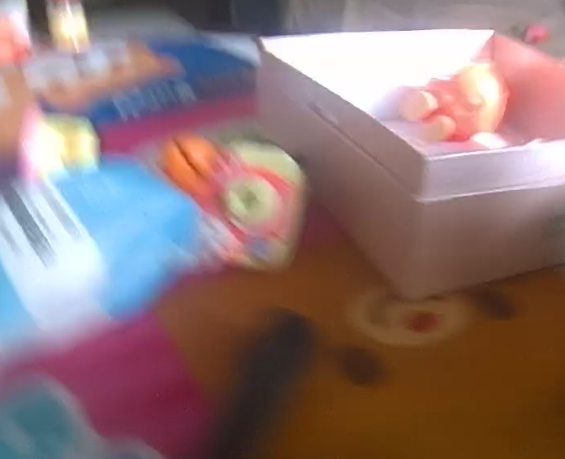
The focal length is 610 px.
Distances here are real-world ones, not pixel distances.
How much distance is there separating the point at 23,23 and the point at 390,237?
1125 mm

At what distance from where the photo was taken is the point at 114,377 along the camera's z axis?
0.225 meters

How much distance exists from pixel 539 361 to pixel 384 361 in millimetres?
68

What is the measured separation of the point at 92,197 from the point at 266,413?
0.118 meters

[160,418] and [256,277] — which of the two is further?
[256,277]

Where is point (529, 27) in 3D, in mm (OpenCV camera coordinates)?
(511, -421, 1123)

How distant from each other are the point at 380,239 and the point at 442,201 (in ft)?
0.141

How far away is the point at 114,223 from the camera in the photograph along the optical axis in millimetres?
244

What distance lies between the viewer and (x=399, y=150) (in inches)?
9.65

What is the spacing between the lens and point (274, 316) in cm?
25.8

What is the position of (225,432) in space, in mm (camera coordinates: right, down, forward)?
(-19, 70, 203)

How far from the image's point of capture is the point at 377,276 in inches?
10.97

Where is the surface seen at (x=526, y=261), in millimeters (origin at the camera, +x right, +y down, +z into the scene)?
(117, 12, 275)

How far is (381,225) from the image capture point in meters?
0.270

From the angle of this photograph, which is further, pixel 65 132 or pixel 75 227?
pixel 65 132

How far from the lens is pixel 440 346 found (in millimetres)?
241

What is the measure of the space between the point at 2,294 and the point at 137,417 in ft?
0.234

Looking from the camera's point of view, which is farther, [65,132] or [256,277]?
[65,132]

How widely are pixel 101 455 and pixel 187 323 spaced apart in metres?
0.075

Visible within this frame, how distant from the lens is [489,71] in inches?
16.26

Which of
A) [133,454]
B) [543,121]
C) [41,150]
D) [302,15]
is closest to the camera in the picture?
[133,454]

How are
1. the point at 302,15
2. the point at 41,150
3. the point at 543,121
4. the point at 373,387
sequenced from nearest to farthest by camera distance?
1. the point at 373,387
2. the point at 41,150
3. the point at 543,121
4. the point at 302,15

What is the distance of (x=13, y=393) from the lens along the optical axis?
214 mm
